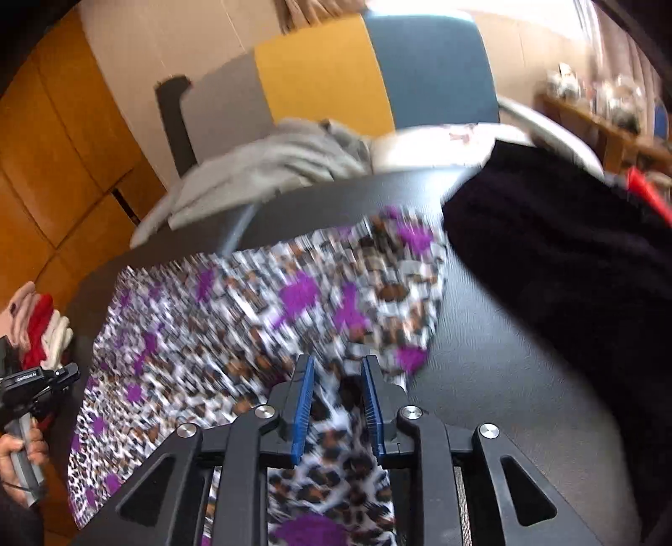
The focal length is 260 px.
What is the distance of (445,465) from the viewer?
0.052m

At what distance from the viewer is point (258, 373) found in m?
0.157

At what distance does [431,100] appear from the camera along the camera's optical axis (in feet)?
1.976

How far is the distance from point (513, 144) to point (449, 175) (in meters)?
0.096

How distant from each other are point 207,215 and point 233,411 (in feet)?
1.146

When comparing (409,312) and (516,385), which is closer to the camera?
(516,385)

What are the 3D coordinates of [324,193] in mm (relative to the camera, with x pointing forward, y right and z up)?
(313, -13, 124)

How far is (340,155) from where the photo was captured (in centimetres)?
62.6

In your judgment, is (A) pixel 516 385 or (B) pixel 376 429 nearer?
(B) pixel 376 429

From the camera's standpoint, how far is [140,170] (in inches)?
39.35

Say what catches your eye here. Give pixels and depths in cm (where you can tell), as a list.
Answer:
- grey garment [269,164]: 58.9 cm
- black table [496,378]: 11.9 cm
- black garment [558,261]

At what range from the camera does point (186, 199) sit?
2.119 feet

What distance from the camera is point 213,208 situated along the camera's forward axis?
0.593 meters

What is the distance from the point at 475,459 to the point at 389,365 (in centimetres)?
8.2

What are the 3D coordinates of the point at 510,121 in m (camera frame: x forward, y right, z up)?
(0.546, 0.567, 0.547)

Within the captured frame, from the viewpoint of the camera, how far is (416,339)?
14.3 cm

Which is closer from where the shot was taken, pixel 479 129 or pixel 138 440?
pixel 138 440

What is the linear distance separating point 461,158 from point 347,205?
14.40 inches
